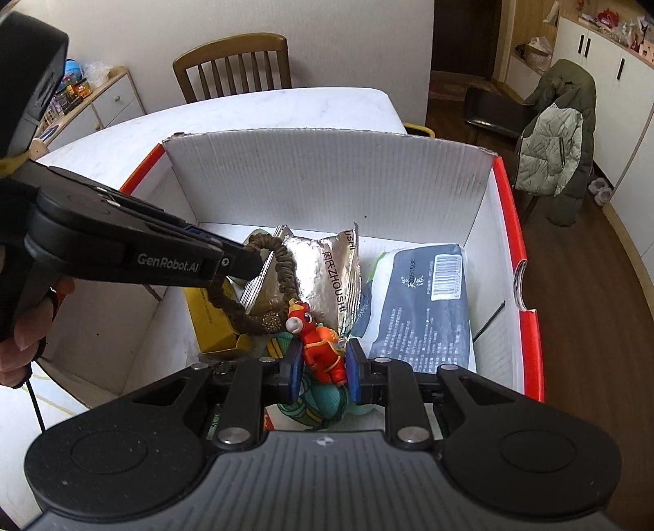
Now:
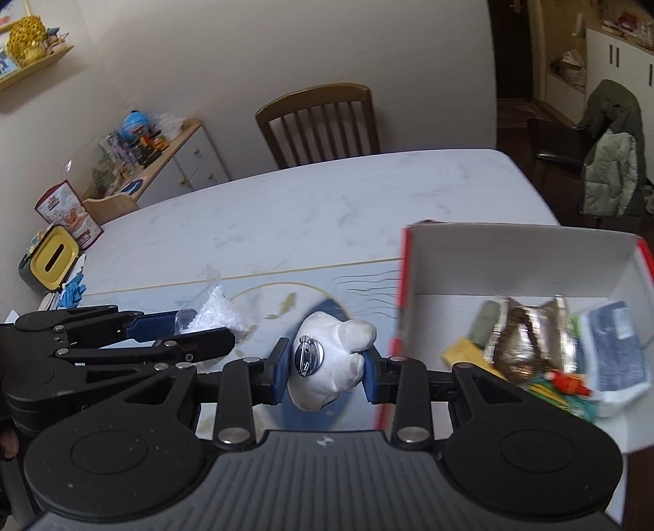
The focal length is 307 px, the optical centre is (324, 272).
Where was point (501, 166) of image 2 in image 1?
[371, 102]
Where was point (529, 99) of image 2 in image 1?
[487, 78]
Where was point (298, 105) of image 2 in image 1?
[215, 54]
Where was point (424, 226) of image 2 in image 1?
[174, 139]
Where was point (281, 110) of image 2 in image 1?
[198, 59]
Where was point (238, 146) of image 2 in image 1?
[159, 95]
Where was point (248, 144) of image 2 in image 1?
[169, 93]
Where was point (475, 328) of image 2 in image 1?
hidden
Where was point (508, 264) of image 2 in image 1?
[283, 184]
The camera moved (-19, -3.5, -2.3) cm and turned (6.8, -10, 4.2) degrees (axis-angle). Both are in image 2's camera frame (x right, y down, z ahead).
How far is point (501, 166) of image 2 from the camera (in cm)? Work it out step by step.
Same point in image 1: (371, 102)
Lens distortion: too large to triangulate
Depth ≈ 47.7 cm
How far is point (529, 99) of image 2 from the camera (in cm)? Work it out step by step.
Same point in image 1: (487, 78)
Lens distortion: too large to triangulate
Depth ≈ 213.0 cm
